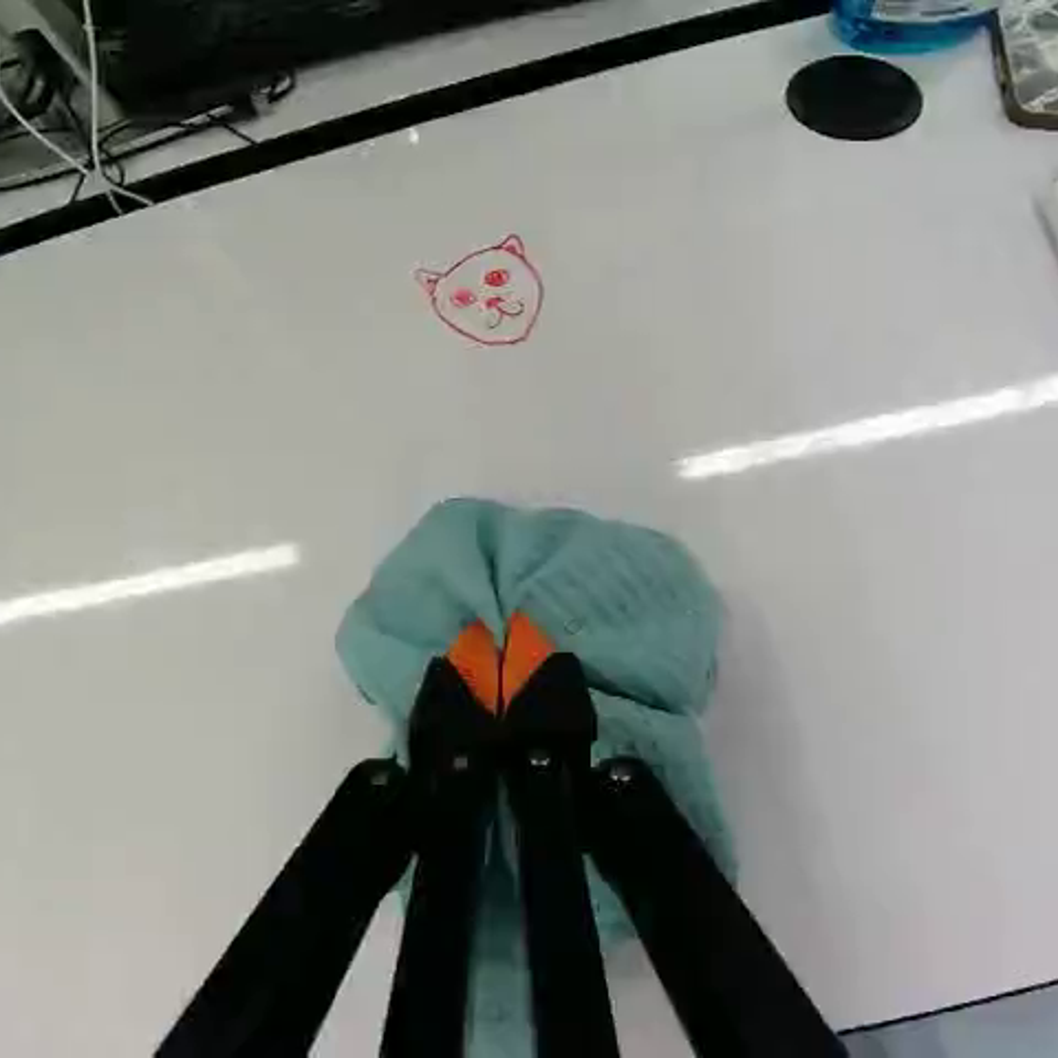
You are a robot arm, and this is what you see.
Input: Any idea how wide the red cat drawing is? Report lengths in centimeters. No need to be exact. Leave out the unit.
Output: 7
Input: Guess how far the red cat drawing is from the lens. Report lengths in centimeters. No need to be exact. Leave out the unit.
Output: 35
